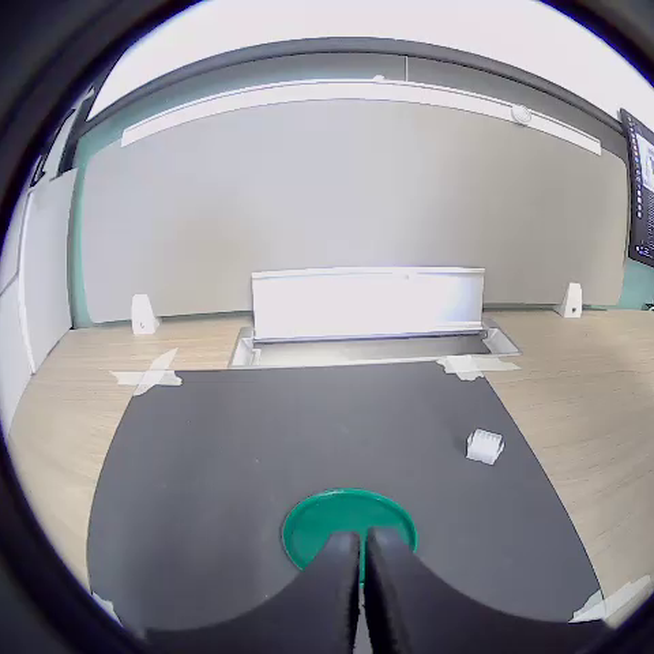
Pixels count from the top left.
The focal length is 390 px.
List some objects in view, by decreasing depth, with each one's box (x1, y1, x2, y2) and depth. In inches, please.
- white plastic block: [556, 282, 582, 319]; 22.1 in
- white plastic block: [131, 294, 161, 335]; 19.0 in
- white masking tape: [436, 356, 519, 380]; 16.7 in
- white masking tape: [110, 349, 183, 396]; 15.3 in
- white plastic block: [466, 429, 504, 465]; 11.3 in
- black mat: [87, 362, 598, 631]; 9.9 in
- green plate: [282, 489, 418, 582]; 8.9 in

